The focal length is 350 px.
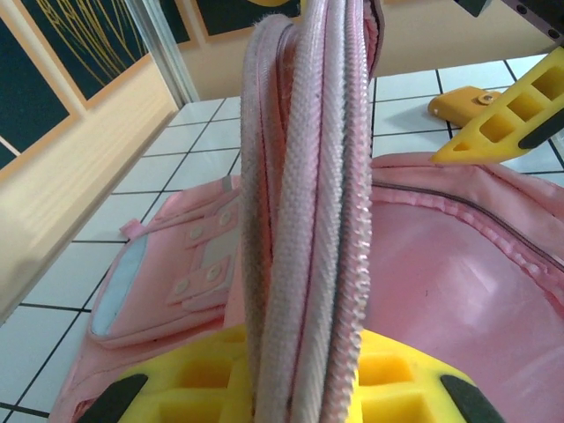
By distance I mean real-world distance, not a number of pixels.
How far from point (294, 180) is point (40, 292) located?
1.566 ft

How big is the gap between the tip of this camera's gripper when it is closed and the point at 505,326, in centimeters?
19.8

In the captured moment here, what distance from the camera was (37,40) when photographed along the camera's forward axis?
0.491m

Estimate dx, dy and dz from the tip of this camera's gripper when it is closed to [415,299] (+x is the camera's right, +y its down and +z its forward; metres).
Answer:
(0.094, 0.026, 0.150)

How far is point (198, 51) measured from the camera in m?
0.726

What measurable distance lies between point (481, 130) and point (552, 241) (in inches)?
5.84

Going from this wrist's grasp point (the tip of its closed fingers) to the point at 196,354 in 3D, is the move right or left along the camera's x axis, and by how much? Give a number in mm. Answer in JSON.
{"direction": "left", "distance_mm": 19}

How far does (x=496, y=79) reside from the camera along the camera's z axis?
20.40 inches

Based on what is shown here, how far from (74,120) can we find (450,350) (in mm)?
584

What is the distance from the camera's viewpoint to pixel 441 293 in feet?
0.800

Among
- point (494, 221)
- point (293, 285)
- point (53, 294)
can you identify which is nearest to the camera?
point (293, 285)

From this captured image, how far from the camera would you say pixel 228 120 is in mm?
642

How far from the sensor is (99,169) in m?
0.577

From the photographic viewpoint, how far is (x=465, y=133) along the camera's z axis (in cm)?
15.6

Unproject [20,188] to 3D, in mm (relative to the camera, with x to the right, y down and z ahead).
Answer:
(-346, -34, 459)

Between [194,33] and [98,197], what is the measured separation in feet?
1.272

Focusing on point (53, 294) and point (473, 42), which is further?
point (473, 42)

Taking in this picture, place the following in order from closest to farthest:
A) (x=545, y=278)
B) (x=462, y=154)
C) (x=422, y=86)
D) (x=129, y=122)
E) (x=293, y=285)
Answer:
(x=293, y=285)
(x=462, y=154)
(x=545, y=278)
(x=422, y=86)
(x=129, y=122)

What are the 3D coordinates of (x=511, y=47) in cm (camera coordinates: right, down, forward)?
(39.1, -28.1, 58.3)

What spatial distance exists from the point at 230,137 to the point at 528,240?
45.6cm

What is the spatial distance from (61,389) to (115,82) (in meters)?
0.516

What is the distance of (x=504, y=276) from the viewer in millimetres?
245

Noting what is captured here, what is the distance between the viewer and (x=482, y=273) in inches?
9.78

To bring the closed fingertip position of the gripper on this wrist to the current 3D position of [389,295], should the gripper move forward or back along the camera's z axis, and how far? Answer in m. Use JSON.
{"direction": "forward", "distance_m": 0.156}

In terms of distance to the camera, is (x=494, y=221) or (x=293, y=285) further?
(x=494, y=221)

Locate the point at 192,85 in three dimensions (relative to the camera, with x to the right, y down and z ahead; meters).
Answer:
(-0.196, -0.287, 0.777)
